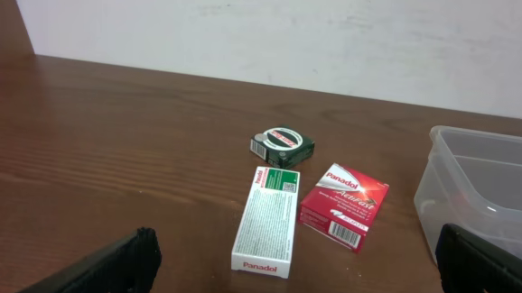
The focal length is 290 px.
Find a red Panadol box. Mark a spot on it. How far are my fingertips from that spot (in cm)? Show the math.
Where the fingertips would meet: pixel (288, 241), depth ≈ 9.5 cm
Red Panadol box: pixel (341, 203), depth ≈ 30.1 cm
Forward = object depth - fingertip depth = 30.1 - 9.5 = 20.6 cm
Right of the fingertips ≈ 5.3 cm
Down from the fingertips ≈ 3.3 cm
Distance = sqrt(forward^2 + right^2 + down^2) = sqrt(20.6^2 + 5.3^2 + 3.3^2) = 21.5 cm
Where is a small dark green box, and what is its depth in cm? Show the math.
Pixel: (282, 146)
Edge pixels: (257, 133), (304, 159)
Apparent size = sqrt((304 - 257)^2 + (159 - 133)^2) = 54 px
Real size ≈ 7.2 cm
Depth = focal length * real size / apparent size = 290 * 7.2 / 54 = 38.7 cm
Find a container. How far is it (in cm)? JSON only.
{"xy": [498, 187], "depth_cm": 35.3}
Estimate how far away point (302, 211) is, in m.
0.300
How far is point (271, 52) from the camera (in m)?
0.571
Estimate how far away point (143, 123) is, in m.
0.436
